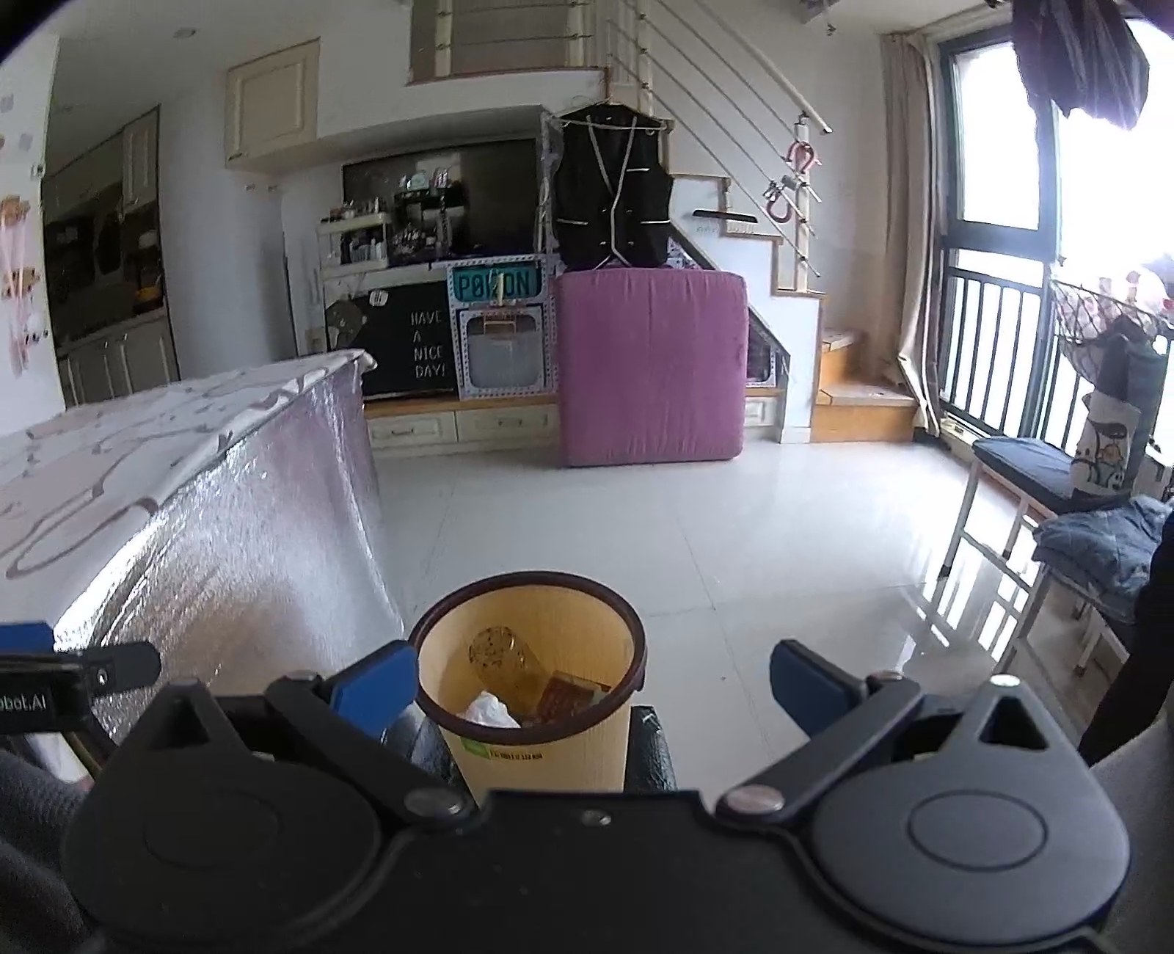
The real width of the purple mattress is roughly 0.72 metres.
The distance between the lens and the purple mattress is 1.97 metres.
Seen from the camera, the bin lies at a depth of 0.64 metres.
